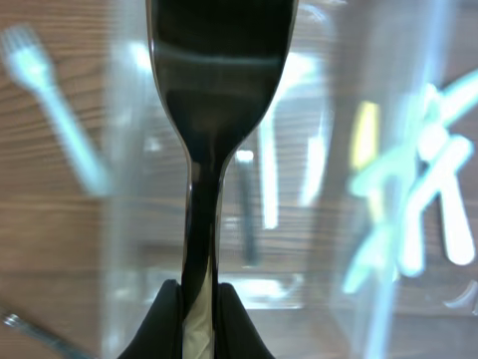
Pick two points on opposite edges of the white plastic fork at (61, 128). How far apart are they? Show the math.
True span ~ 15.9 cm
Endpoints: (9, 27), (96, 195)
Span in the image = sqrt((96 - 9)**2 + (195 - 27)**2) = 189 px
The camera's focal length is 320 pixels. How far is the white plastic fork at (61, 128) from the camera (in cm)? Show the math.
Distance = focal length * true span / span in the image = 320 * 15.9 / 189 = 26.9 cm
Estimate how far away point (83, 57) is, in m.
0.276
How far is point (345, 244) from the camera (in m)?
0.315
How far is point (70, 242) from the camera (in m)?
0.301
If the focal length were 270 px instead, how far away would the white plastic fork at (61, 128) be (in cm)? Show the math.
Distance = focal length * true span / span in the image = 270 * 15.9 / 189 = 22.7 cm
